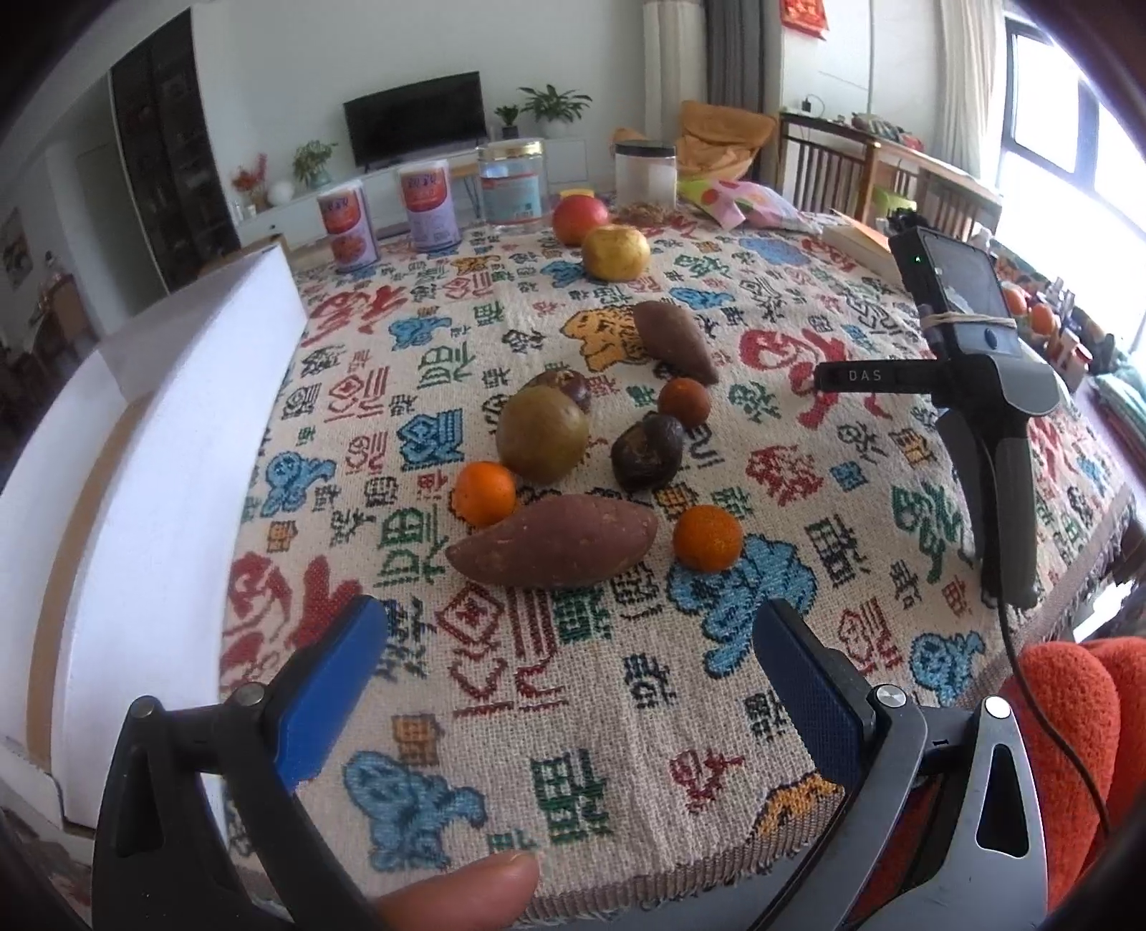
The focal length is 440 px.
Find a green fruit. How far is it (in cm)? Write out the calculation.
Pixel: (543, 430)
Opposite edges: (505, 404), (576, 465)
Span in the image = sqrt((576 - 505)^2 + (465 - 404)^2) = 94 px
Real span: about 4.8 cm
Distance from the camera = focal length * real span / span in the image = 440 * 4.8 / 94 = 22.5 cm
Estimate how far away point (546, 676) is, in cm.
17.2
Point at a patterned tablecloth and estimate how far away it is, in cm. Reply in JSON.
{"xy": [824, 445], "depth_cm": 24.8}
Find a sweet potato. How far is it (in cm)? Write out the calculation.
Pixel: (552, 541)
Opposite edges: (451, 545), (654, 539)
Span in the image = sqrt((654 - 451)^2 + (545 - 539)^2) = 203 px
Real span: about 9.0 cm
Distance from the camera = focal length * real span / span in the image = 440 * 9.0 / 203 = 19.5 cm
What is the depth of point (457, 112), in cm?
201.4
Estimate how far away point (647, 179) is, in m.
0.486
